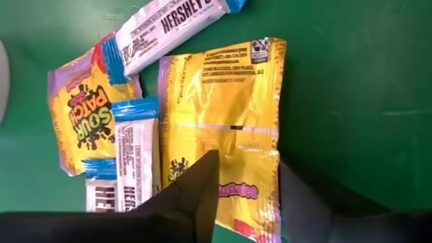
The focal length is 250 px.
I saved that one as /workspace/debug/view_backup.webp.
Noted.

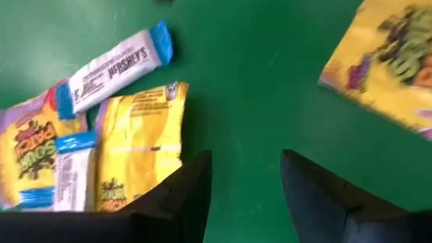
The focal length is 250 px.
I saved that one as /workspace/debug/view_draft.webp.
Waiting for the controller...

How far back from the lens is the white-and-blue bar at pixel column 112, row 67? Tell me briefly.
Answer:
6.5in from the camera.
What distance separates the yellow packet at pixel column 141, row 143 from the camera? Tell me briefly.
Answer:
Looks like 5.6in.
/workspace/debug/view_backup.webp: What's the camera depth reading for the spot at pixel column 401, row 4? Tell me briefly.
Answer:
Somewhere near 3.2in.
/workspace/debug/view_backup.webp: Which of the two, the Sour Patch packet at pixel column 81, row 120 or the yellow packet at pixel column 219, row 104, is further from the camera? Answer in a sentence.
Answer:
The Sour Patch packet is farther.
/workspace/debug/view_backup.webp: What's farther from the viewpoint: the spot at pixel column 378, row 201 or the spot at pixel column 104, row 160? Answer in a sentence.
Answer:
That's the spot at pixel column 104, row 160.
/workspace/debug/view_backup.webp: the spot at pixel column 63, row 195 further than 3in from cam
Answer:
yes
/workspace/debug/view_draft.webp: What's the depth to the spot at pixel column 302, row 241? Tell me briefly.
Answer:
Maybe 3.3in.
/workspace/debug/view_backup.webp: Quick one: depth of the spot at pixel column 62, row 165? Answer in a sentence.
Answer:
The camera is 6.5in from the spot at pixel column 62, row 165.
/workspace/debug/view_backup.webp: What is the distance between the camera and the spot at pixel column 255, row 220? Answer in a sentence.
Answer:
I'd say 3.8in.
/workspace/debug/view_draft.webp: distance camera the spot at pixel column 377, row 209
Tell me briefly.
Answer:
2.3in from the camera.
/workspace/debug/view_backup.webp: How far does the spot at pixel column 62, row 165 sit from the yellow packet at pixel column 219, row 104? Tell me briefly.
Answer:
Around 4.8in.
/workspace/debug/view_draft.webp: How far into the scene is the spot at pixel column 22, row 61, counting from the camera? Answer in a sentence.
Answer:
It's roughly 8.7in from the lens.
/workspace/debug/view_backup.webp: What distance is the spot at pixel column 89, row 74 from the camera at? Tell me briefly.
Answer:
About 6.0in from the camera.
